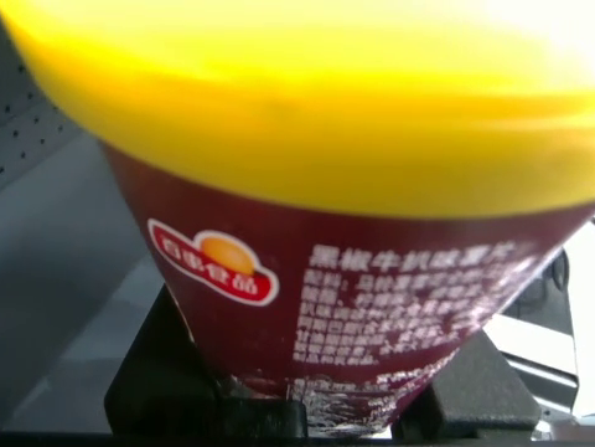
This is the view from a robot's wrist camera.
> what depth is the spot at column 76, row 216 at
approximately 0.340 metres
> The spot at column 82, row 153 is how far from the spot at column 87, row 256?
approximately 0.132 metres
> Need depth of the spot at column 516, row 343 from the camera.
approximately 0.533 metres
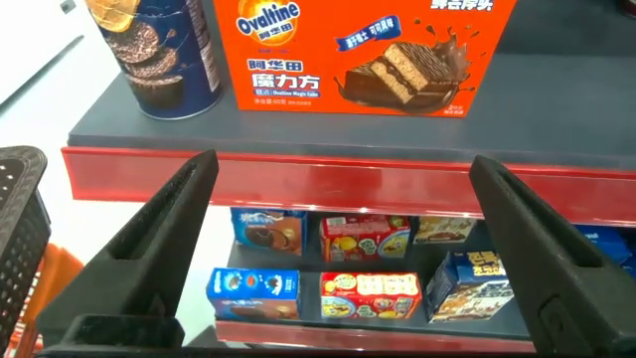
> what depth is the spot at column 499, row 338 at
approximately 0.514 metres
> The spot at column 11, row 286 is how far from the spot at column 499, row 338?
approximately 0.617 metres
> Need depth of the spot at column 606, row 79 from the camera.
approximately 0.282 metres
